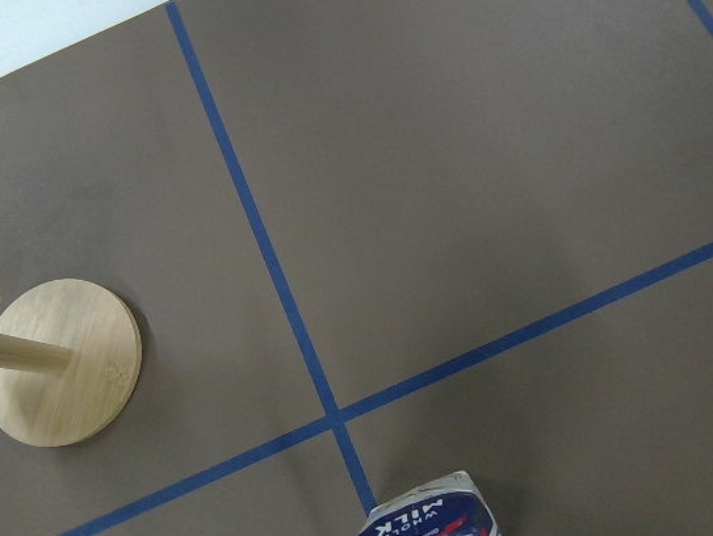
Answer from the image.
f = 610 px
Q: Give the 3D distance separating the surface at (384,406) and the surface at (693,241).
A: roughly 10.1 inches
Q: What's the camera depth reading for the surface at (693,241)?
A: roughly 17.5 inches
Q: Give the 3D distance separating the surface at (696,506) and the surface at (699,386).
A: roughly 3.1 inches
